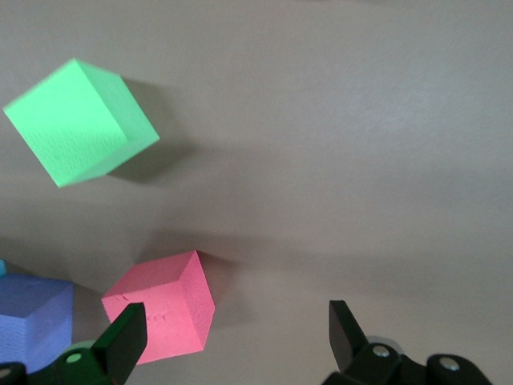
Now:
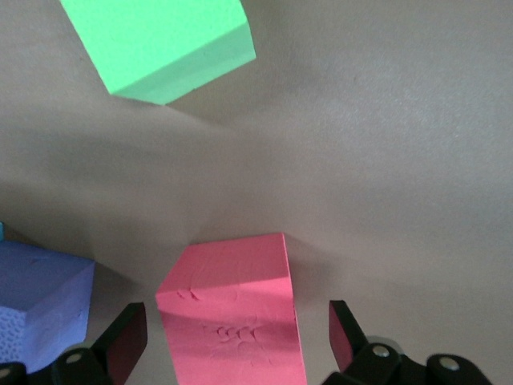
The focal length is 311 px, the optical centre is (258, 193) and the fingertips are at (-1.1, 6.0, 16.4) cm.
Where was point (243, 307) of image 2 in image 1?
[155, 302]
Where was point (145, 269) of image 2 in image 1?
[107, 284]
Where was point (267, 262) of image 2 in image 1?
[173, 272]
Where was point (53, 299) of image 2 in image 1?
[44, 309]
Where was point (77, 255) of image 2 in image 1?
[60, 279]
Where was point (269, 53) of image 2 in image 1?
[169, 133]
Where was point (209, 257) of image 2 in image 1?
[142, 272]
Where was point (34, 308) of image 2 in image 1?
[30, 316]
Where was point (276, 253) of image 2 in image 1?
[182, 265]
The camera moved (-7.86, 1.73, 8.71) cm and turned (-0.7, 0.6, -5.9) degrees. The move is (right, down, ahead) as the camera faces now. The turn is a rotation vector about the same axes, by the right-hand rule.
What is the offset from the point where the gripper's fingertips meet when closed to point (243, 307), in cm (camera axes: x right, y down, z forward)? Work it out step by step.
Same point in image 1: (155, 302)
Lens distortion: small
With the camera's turn undone = (155, 302) rotated by (0.7, -0.6, 5.9) degrees = (141, 287)
Parallax in x = 141 − 243 = -102 px
Pixels from centre = 141 − 258 = -117 px
Depth = (focal length × move right − pixels from centre × move ahead) / parallax = (311 × (-7.86) − (-117) × 8.71) / (-102) = (-2444.46 − (-1019.07)) / (-102) = -1425.39 / (-102) = 14.0 cm
Right of the camera = (x − centre x) × depth / focal length = (243 − 258) × 14.0 / 311 = -0.7 cm
Down from the camera = (y − centre y) × depth / focal length = (307 − 193) × 14.0 / 311 = 5.1 cm
Offset = (right, down, depth) − fingertips = (-0.7, 5.1, 14.0) − (-1.1, 6.0, 16.4) = (0.4, -0.9, -2.4) cm
If I closed now, would that point be between the fingertips? maybe
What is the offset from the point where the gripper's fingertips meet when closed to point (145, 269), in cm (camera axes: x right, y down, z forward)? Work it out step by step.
Same point in image 1: (107, 284)
Lens distortion: small
With the camera's turn undone = (107, 284) rotated by (0.7, -0.6, 5.9) degrees = (95, 264)
Parallax in x = 95 − 145 = -50 px
Pixels from centre = 95 − 258 = -163 px
Depth = (focal length × move right − pixels from centre × move ahead) / parallax = (311 × (-7.86) − (-163) × 8.71) / (-50) = (-2444.46 − (-1419.73)) / (-50) = -1024.73 / (-50) = 20.5 cm
Right of the camera = (x − centre x) × depth / focal length = (145 − 258) × 20.5 / 311 = -7.4 cm
Down from the camera = (y − centre y) × depth / focal length = (269 − 193) × 20.5 / 311 = 5.0 cm
Offset = (right, down, depth) − fingertips = (-7.4, 5.0, 20.5) − (-1.1, 6.0, 16.4) = (-6.3, -1.0, 4.1) cm
If I closed now, would that point be between the fingertips? no
